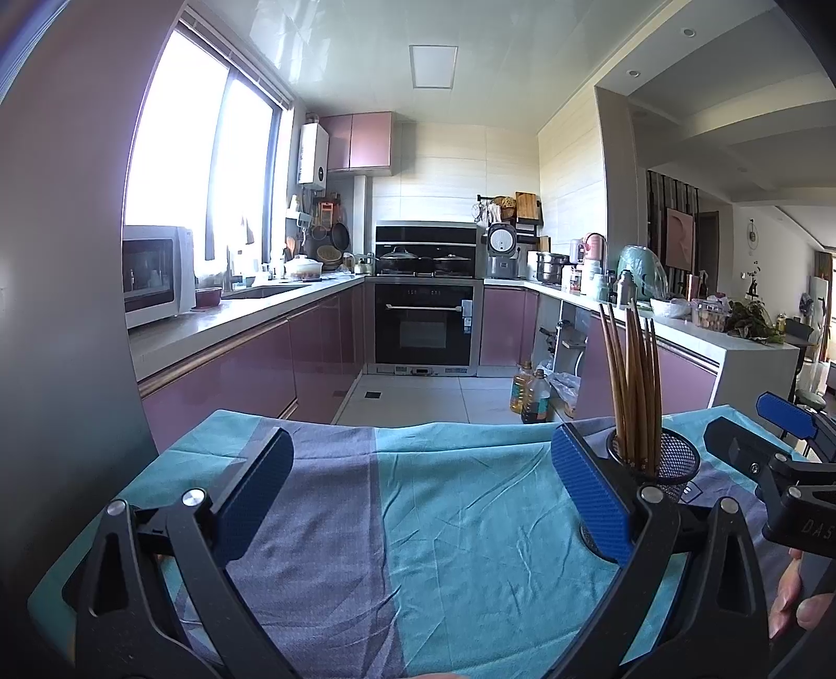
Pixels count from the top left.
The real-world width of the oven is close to eighty-two centimetres.
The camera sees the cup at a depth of twenty-one centimetres.
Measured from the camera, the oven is two hundred forty-seven centimetres away.
